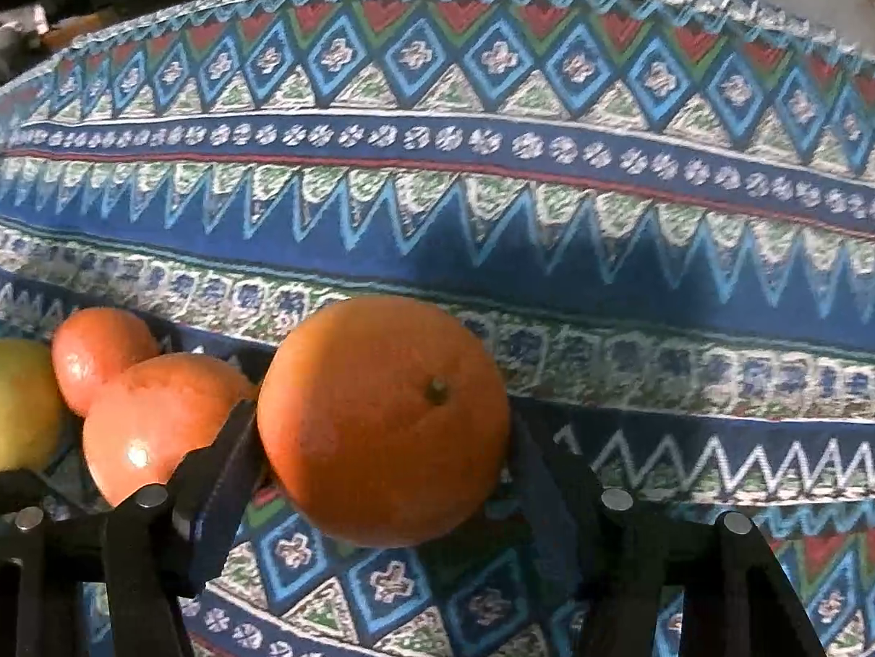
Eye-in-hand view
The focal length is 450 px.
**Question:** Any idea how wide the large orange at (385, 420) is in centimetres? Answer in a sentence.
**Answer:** Side to side, the width of the large orange at (385, 420) is about 5.8 centimetres.

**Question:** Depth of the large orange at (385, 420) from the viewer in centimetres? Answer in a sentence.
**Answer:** In camera coordinates, the large orange at (385, 420) has a depth of 9.0 centimetres.

